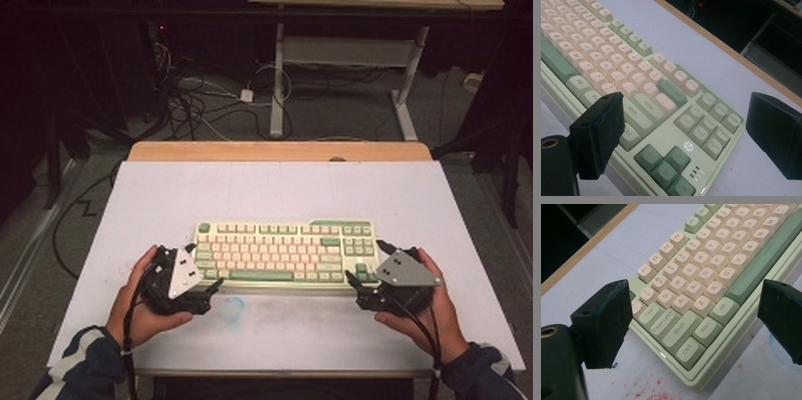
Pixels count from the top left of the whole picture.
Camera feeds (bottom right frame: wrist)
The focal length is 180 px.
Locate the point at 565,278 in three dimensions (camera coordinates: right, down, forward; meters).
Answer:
(-0.203, -0.045, 0.357)

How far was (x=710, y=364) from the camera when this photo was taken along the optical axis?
0.137m

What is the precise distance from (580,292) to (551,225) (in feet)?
4.777

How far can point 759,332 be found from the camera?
0.151m

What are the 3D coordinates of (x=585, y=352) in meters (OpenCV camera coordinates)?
(-0.036, 0.021, 0.076)

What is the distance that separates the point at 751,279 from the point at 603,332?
12.8cm

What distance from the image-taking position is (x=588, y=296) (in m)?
0.294

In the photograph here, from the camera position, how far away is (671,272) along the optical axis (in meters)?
0.190

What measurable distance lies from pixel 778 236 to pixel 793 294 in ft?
0.369

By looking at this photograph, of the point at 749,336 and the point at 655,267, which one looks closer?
the point at 749,336

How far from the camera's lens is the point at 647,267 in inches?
8.10

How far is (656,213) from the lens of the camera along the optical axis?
34.8cm

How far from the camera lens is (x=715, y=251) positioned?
18.6 cm

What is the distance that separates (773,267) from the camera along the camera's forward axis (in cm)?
15.3

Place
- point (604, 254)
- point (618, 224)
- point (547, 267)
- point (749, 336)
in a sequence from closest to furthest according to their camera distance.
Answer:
point (749, 336) < point (604, 254) < point (618, 224) < point (547, 267)

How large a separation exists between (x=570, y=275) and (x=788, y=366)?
1.239ft

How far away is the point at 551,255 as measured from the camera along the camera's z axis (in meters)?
1.482

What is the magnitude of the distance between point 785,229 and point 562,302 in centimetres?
34.3

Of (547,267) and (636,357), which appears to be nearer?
(636,357)

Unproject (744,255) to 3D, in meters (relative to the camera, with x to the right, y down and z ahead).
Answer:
(0.071, -0.046, 0.165)

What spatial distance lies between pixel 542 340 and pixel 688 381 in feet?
0.342

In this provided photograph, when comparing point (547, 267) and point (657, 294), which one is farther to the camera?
point (547, 267)

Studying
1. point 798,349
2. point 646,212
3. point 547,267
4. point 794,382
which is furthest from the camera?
point 547,267
